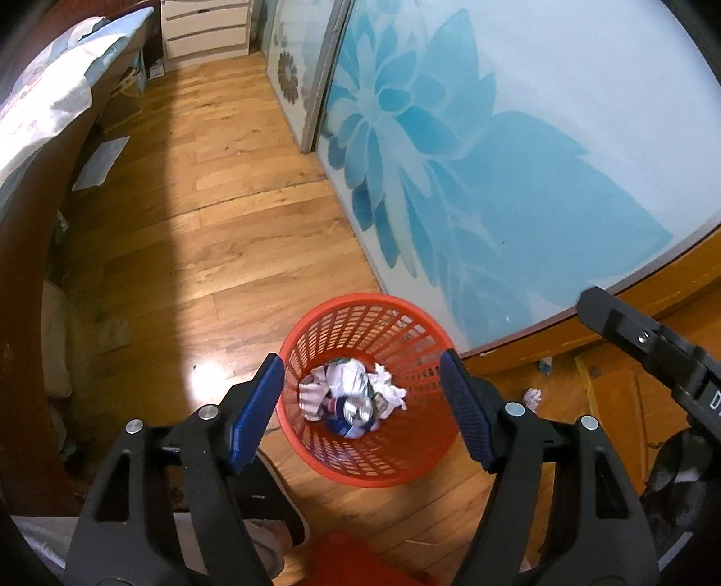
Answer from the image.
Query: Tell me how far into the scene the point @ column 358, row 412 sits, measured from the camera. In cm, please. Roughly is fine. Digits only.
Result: 48
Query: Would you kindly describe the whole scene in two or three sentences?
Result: The view looks down at a room with a shiny wood-look floor, where a red slatted basket holding some crumpled waste sits between the two jaws of a black gripper. On the right are pale panels decorated with large blue flower patterns, and on the left is a dark wooden piece of furniture with light-coloured fabric on it. A white drawer unit stands at the far end, and a few bits of litter lie on the floor.
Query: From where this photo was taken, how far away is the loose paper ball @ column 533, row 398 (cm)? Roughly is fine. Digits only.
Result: 60
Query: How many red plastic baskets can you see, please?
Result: One basket.
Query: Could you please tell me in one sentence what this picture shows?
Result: A black gripper with blue pads is held above a red plastic basket containing crumpled litter on a wooden floor.
